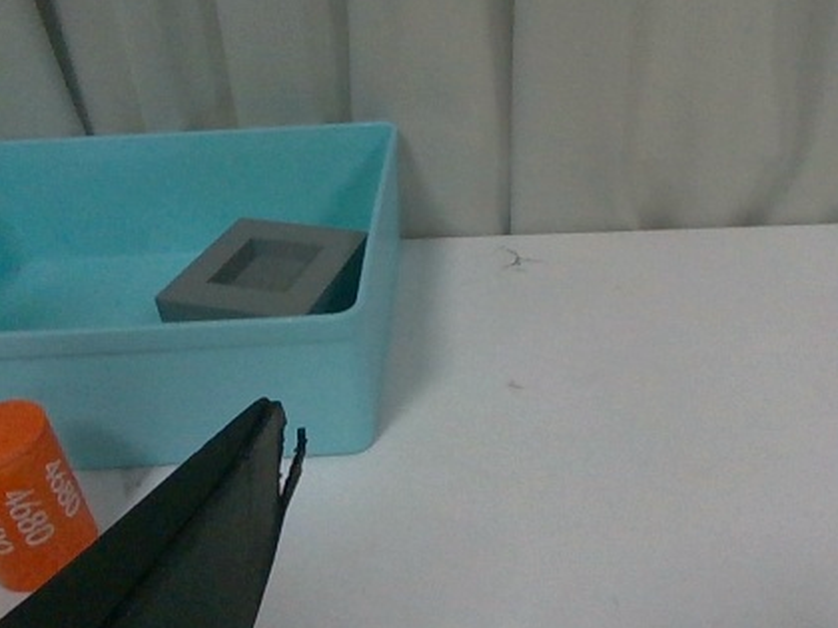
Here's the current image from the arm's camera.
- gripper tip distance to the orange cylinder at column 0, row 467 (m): 0.332
